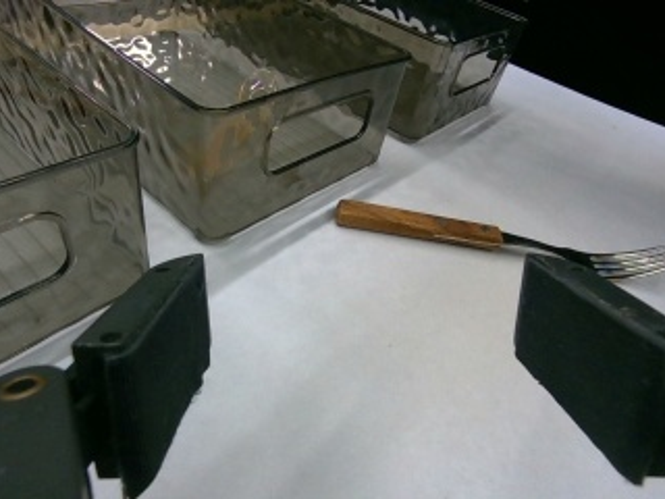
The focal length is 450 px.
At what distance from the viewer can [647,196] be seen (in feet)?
1.20

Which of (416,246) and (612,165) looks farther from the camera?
(612,165)

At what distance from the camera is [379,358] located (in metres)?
0.20

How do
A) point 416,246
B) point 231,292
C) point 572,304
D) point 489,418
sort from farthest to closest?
point 416,246
point 231,292
point 489,418
point 572,304

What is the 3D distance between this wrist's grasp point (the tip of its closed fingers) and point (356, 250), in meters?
0.14

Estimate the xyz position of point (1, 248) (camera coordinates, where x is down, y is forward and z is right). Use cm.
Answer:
(0.0, 20.4, -15.2)

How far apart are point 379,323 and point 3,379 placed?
0.17 m

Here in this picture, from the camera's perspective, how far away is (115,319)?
71mm

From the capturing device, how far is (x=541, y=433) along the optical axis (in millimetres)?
191

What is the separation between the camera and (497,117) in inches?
16.60

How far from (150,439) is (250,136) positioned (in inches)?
6.22

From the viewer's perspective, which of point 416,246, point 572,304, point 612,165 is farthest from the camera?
point 612,165

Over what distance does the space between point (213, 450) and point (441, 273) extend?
5.92 inches

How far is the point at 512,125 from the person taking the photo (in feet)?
1.35

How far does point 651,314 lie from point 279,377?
0.469 feet

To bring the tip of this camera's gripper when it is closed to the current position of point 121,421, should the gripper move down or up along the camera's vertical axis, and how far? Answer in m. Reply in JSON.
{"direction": "down", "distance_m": 0.017}

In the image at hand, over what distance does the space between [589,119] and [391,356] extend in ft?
1.28

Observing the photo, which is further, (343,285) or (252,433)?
(343,285)

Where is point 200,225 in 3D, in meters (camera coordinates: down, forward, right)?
(-0.012, 0.227, -0.067)

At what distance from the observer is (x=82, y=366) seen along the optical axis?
0.211 feet

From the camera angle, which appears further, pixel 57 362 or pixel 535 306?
pixel 57 362

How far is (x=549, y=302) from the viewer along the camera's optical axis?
8.8 cm

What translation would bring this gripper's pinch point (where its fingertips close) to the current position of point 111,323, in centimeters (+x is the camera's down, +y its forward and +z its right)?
(0.4, -4.4, -4.3)

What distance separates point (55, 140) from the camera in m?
0.22

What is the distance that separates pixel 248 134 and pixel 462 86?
227mm

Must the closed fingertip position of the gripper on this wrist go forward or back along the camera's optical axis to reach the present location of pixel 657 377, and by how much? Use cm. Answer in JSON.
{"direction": "back", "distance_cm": 4.8}

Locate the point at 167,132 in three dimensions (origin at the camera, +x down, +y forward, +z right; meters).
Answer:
(-0.054, 0.207, -0.076)
